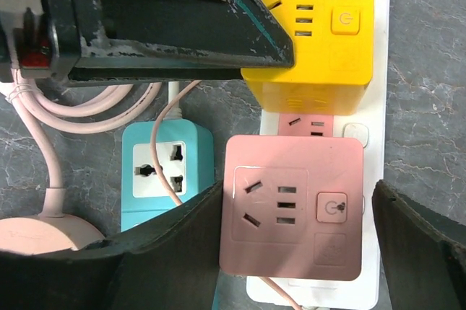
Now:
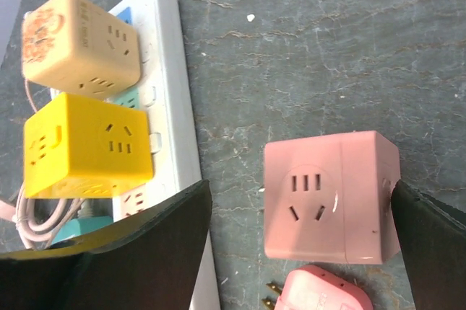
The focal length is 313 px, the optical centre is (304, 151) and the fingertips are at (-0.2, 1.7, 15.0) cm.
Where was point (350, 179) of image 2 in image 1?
out of view
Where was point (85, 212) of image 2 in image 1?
[176, 112]
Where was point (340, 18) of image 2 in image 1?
out of view
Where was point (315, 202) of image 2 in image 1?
out of view
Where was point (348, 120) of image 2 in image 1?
out of view
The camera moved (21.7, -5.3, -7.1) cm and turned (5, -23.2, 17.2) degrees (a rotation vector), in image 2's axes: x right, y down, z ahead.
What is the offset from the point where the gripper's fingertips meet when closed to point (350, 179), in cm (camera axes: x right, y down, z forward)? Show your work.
In image 1: out of view, so can't triangulate
Depth by eye ≈ 13.9 cm
Right of the camera = (x - centre x) * depth / focal length = (350 - 304) * 13.9 / 313 = 2.0 cm
Down from the camera = (y - centre y) * depth / focal length = (179 - 151) * 13.9 / 313 = 1.2 cm
Offset = (right, down, depth) - fingertips = (2.0, 1.2, 13.9) - (-0.2, 1.7, 15.0) = (2.2, -0.5, -1.1) cm
If I closed now, would that point be between the fingertips? maybe
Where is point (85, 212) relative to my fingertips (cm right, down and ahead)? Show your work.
In image 1: (176, 112)
Lens distortion: small
Without the rotation = (176, 112) rotated by (-5, 23.2, -17.2) degrees = (306, 160)
Parallax in x = 306 - 85 = 221 px
Pixels from centre = 306 - 304 = 2 px
Depth = (focal length * move right - pixels from centre * move ahead) / parallax = (313 * 21.7 - 2 * (-7.1)) / 221 = (6792.1 - (-14.2)) / 221 = 6806.3 / 221 = 30.8 cm
Right of the camera ≈ -21.8 cm
Down from the camera ≈ 6.1 cm
Offset = (right, down, depth) - fingertips = (-21.8, 6.1, 30.8) - (-0.2, 1.7, 15.0) = (-21.6, 4.4, 15.8) cm
If I closed now, would that point be between the fingertips? no
